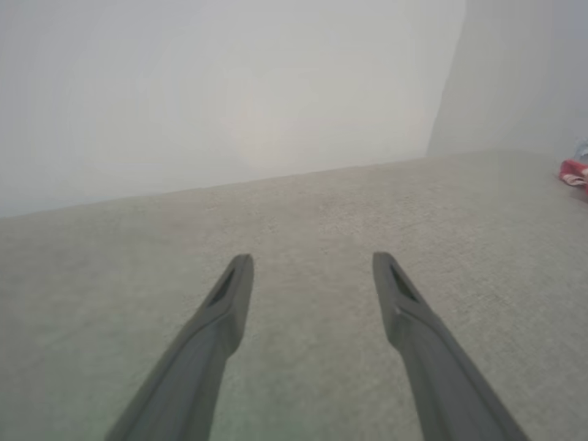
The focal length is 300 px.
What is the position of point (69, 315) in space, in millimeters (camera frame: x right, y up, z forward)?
(-135, -57, 187)

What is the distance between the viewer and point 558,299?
17.7 cm

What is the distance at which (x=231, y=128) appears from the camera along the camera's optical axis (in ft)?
1.42

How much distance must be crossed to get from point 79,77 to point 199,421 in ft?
1.29

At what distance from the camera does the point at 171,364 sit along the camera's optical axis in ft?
0.21

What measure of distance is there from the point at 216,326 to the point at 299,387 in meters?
0.09

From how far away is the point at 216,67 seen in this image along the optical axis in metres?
0.39

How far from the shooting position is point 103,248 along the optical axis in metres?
0.25

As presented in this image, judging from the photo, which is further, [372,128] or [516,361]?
[372,128]

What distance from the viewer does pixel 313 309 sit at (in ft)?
0.59

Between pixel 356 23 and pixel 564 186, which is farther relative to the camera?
pixel 356 23

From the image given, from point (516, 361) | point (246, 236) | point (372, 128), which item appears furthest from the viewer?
point (372, 128)

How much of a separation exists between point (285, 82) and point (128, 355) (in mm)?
396

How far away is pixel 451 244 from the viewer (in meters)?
0.23

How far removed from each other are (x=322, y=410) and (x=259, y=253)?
117mm

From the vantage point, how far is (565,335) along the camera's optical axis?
157 mm

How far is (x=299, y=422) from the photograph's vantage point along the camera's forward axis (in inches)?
5.17

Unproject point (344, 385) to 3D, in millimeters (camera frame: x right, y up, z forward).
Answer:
(24, -79, 143)

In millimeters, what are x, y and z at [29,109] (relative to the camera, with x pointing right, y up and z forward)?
(-280, 117, 321)

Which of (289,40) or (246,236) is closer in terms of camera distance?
(246,236)

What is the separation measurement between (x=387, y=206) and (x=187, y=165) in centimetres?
28.6

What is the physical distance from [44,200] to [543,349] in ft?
1.62

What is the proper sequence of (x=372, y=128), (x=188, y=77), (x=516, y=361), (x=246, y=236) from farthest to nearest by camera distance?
(x=372, y=128), (x=188, y=77), (x=246, y=236), (x=516, y=361)
